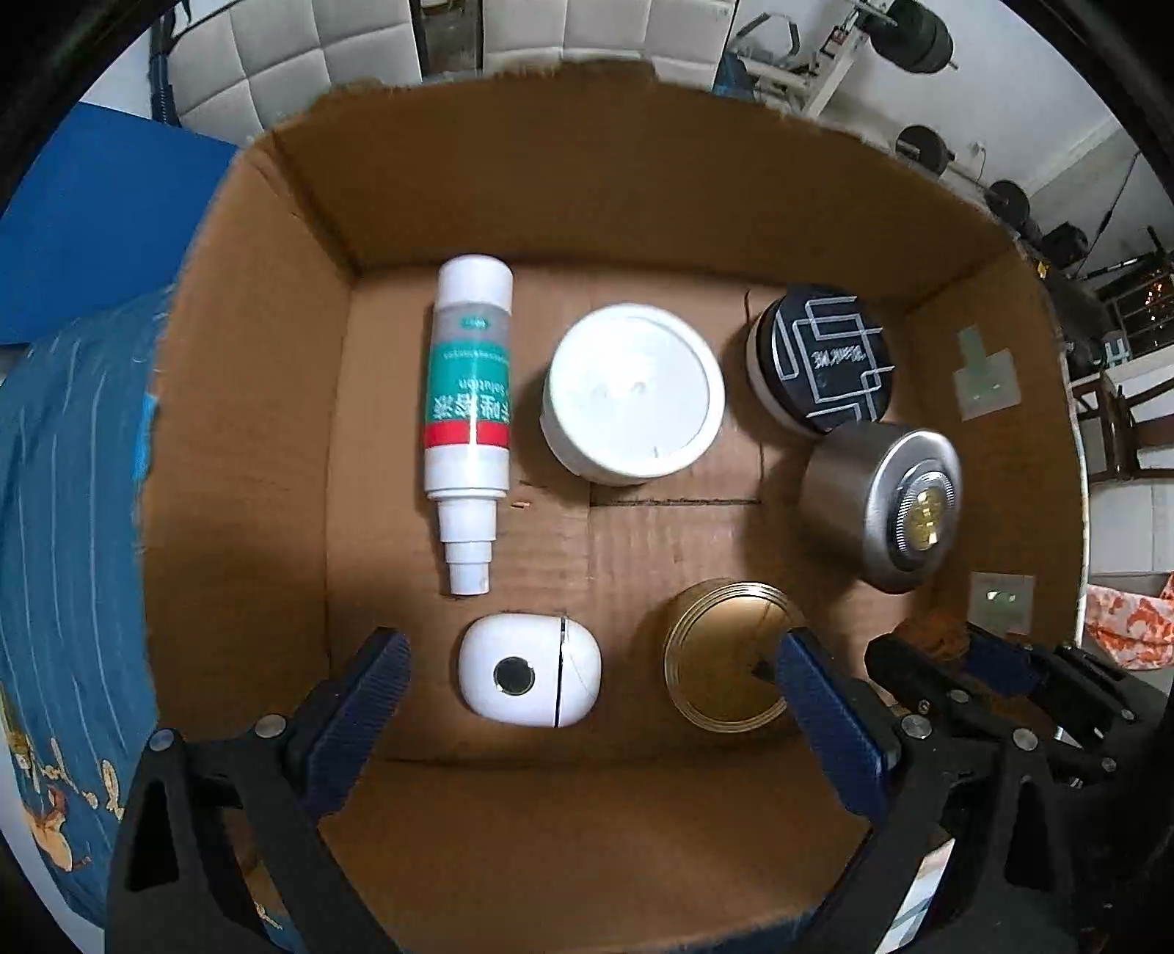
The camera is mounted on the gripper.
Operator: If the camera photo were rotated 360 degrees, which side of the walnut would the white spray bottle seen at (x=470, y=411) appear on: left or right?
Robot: left
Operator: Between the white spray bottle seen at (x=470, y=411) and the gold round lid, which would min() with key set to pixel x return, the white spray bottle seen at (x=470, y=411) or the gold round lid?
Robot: the white spray bottle
